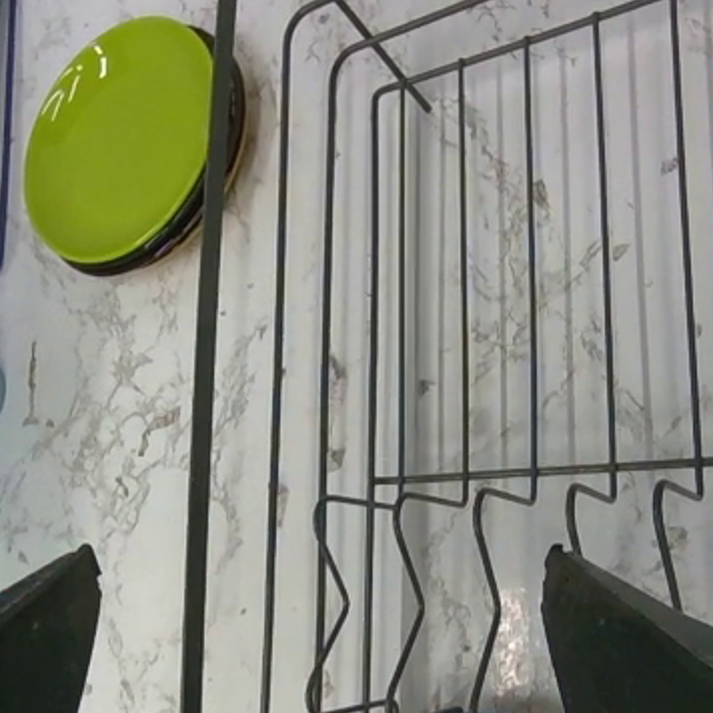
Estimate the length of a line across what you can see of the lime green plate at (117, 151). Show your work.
True size ≈ 15.0 cm
Edge pixels: (63, 257), (179, 24)
Apparent size = √((179 - 63)² + (257 - 24)²) = 260 px
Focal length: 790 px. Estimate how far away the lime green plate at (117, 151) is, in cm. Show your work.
Distance from the camera = focal length × true size / apparent size = 790 × 15.0 / 260 = 45.6 cm
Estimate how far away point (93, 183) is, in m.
0.482
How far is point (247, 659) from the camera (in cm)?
40.5
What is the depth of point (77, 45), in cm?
56.2
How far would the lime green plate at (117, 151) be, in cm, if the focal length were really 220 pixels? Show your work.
Distance from the camera = focal length × true size / apparent size = 220 × 15.0 / 260 = 12.7 cm
